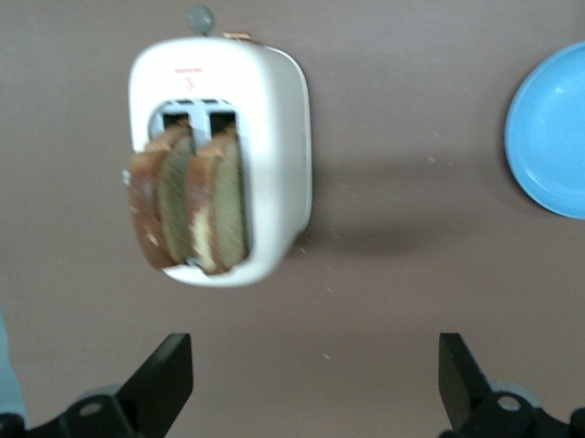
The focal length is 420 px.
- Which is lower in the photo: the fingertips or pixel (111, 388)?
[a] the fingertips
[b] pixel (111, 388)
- b
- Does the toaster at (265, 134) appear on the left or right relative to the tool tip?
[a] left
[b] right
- a
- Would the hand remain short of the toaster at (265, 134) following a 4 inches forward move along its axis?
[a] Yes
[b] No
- a
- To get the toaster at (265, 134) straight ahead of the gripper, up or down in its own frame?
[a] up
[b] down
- a
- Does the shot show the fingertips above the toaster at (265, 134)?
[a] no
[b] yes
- a
